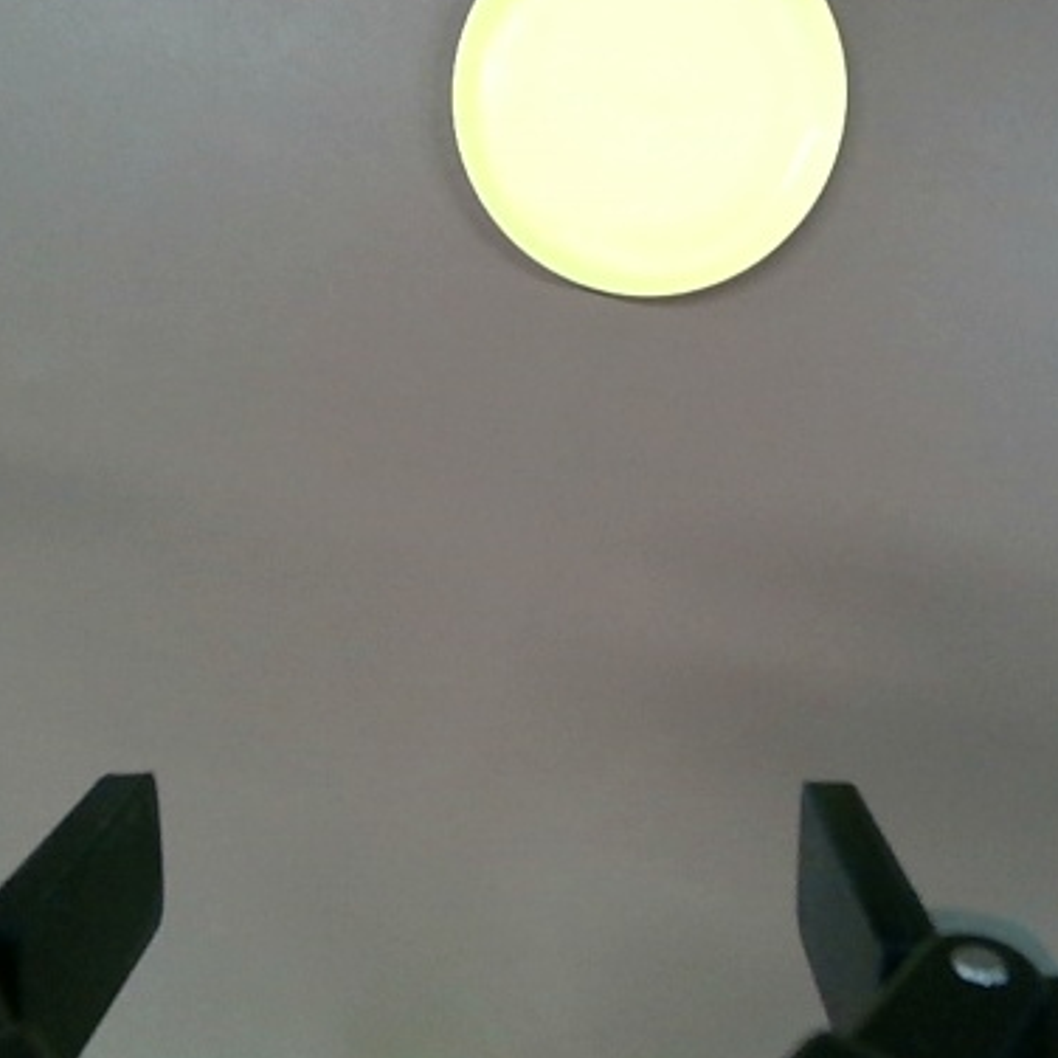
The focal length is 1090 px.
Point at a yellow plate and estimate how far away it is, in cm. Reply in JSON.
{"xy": [648, 83], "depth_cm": 52.0}
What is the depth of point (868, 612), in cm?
56.2
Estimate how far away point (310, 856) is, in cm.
59.3
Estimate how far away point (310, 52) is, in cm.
52.8
